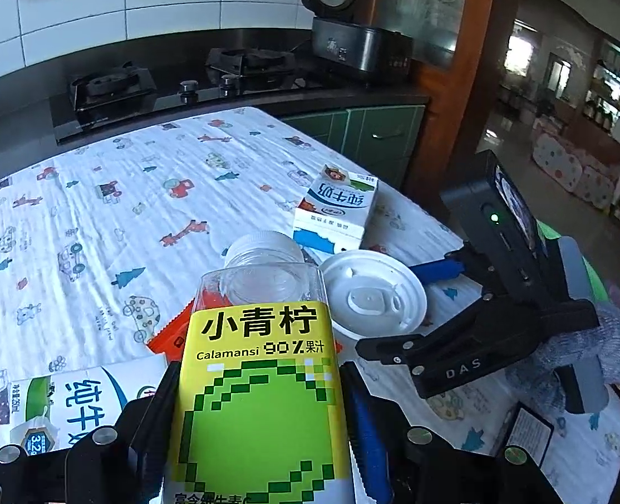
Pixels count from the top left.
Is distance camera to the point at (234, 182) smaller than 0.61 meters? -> Yes
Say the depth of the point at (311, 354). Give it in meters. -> 0.10 meters
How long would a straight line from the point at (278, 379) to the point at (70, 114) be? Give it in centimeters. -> 79 centimeters
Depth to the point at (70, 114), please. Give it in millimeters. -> 585 millimeters
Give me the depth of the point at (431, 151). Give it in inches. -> 47 inches
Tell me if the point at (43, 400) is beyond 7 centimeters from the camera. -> Yes
